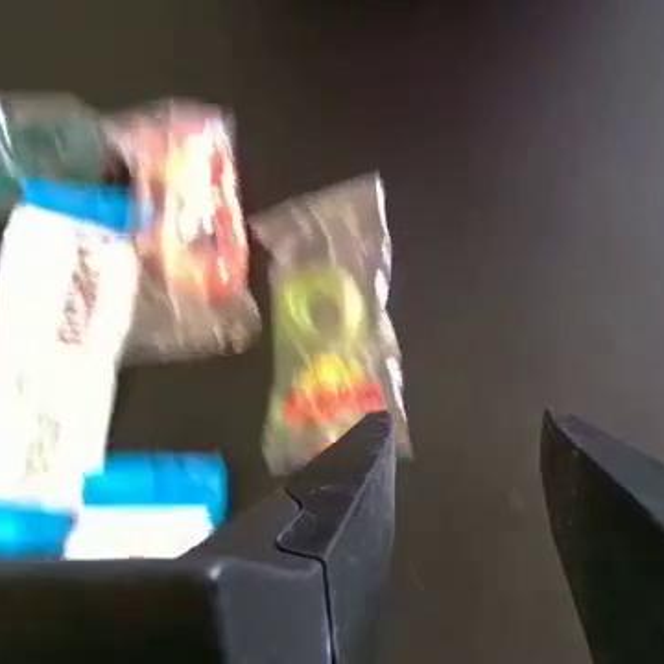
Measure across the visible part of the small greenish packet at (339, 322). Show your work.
Real size ≈ 3.2 cm
Endpoints: (271, 329), (389, 318)
Size in pixels = sqrt((389 - 271)^2 + (329 - 318)^2) = 119 px
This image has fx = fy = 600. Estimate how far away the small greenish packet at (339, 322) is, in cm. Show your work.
Distance = focal length * real size / size in pixels = 600 * 3.2 / 119 = 16.1 cm
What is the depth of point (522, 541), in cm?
14.7
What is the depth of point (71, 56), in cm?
18.7
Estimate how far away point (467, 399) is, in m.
0.157
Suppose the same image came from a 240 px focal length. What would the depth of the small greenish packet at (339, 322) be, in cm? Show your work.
Distance = focal length * real size / size in pixels = 240 * 3.2 / 119 = 6.5 cm
